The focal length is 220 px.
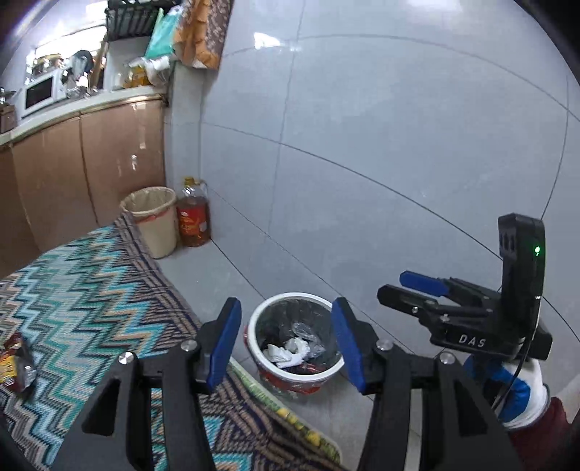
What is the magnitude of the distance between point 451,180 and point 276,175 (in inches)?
17.71

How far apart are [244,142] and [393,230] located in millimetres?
540

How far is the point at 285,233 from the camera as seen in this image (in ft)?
2.16

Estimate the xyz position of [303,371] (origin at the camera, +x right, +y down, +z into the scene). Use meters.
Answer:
(0.047, 0.360, 0.552)

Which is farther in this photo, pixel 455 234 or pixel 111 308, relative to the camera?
pixel 455 234

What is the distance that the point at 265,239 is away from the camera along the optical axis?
0.75 meters

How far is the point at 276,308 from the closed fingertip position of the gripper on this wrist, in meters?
0.46

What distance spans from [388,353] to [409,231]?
358 millimetres

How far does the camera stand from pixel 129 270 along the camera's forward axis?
11.43 inches

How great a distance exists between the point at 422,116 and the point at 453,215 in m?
0.17

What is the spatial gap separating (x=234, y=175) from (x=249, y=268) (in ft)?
1.25

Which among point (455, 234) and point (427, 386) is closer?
point (427, 386)

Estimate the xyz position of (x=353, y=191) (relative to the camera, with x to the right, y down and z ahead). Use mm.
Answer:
(138, -109, 436)

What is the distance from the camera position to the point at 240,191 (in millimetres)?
777

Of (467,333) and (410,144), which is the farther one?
(410,144)

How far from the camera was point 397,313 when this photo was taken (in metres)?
0.44

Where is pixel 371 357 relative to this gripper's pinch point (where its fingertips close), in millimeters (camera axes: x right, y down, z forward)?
(33, 9, -57)

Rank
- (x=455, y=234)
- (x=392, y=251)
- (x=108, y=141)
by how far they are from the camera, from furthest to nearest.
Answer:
(x=108, y=141) > (x=392, y=251) > (x=455, y=234)

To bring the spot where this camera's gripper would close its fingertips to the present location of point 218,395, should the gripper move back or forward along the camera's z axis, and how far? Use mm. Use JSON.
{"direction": "forward", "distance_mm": 51}

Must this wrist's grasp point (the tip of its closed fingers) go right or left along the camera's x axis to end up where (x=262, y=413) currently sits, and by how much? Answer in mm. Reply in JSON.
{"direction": "left", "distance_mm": 25}

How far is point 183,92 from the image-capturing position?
733 mm

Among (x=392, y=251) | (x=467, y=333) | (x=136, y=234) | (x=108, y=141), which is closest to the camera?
(x=467, y=333)

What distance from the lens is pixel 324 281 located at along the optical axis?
1.950 feet

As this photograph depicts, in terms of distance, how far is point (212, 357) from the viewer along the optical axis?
7.3 centimetres

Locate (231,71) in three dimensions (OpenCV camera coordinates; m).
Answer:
(-0.200, -0.618, 0.599)

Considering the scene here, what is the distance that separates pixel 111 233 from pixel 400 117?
1.911 feet

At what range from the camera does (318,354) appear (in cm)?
58.5
